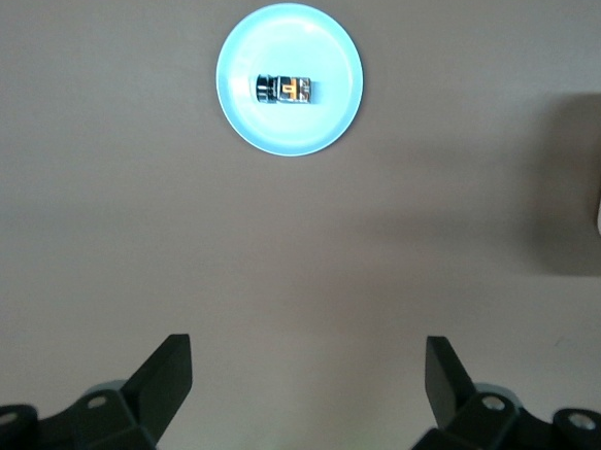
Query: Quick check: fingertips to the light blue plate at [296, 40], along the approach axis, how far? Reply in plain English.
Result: 36.3 cm ahead.
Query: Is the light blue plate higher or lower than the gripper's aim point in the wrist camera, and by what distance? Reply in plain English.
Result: Shift 24.3 cm up to line up.
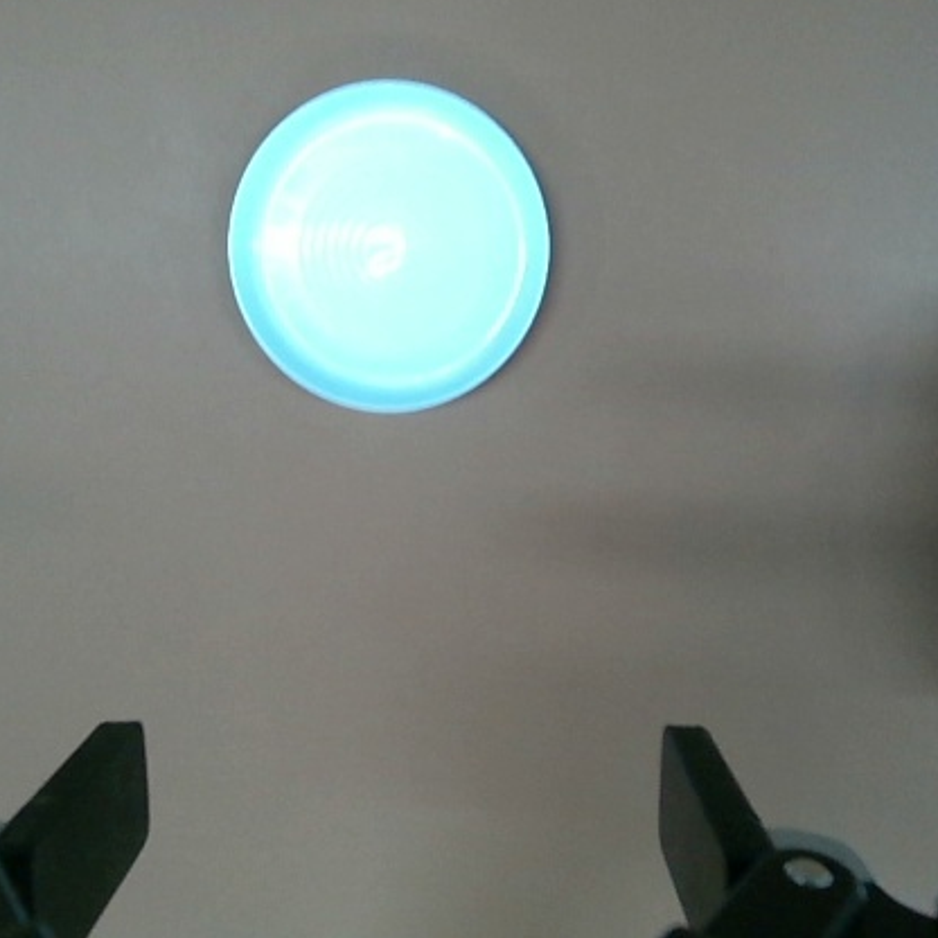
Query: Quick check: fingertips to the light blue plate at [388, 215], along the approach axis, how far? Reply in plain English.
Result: 36.3 cm ahead.
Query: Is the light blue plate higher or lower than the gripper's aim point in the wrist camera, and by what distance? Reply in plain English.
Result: Shift 16.5 cm up to line up.
